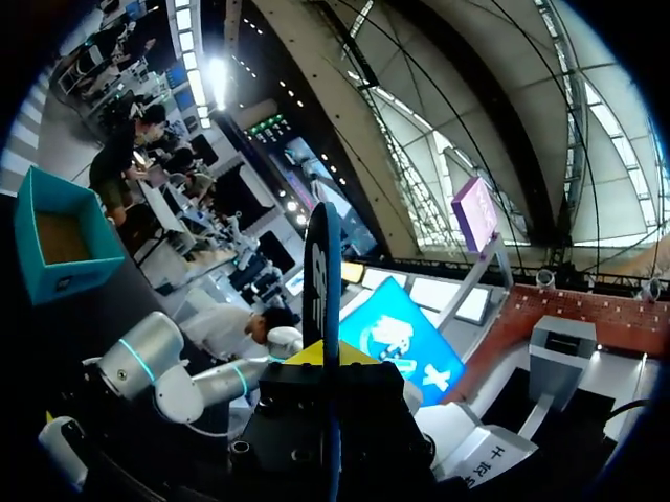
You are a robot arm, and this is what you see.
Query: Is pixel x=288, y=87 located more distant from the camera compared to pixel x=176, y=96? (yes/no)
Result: Yes
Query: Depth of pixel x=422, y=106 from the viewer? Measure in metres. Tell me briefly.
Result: Roughly 3.48 m from the viewpoint.
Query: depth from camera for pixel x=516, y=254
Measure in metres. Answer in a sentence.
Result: The depth is 3.13 m.
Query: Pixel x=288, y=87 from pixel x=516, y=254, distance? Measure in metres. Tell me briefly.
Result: Around 6.82 m.
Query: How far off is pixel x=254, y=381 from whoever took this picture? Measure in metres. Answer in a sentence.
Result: It's 0.49 m away.
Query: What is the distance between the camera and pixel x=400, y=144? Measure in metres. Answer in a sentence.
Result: The camera is 4.80 m from pixel x=400, y=144.
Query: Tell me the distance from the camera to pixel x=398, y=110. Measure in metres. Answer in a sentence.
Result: It's roughly 4.11 m from the lens.
